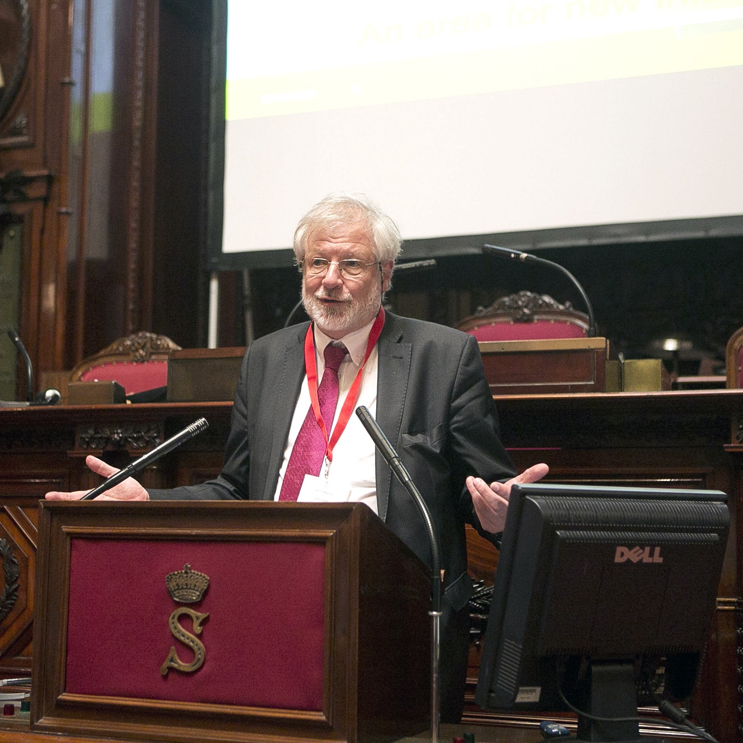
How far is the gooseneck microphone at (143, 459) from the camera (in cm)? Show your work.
Edge pixels: (81, 499), (207, 421)
True span across the view ≈ 25.3 cm
Span in pixels = √((207 - 81)² + (499 - 421)²) = 148 px
Focal length ≈ 1070 px
Distance from the camera = focal length · true span / span in pixels = 1070 · 25.3 / 148 = 182.9 cm
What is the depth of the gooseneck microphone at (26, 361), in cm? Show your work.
Edge pixels: (13, 329), (32, 399)
True span across the view ≈ 25.2 cm
Span in pixels = √((32 - 13)² + (399 - 329)²) = 73 px
Distance from the camera = focal length · true span / span in pixels = 1070 · 25.2 / 73 = 369.4 cm
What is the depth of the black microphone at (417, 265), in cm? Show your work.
Edge pixels: (392, 269), (436, 262)
True span across the view ≈ 13.2 cm
Span in pixels = √((436 - 392)² + (269 - 262)²) = 45 px
Distance from the camera = focal length · true span / span in pixels = 1070 · 13.2 / 45 = 313.9 cm
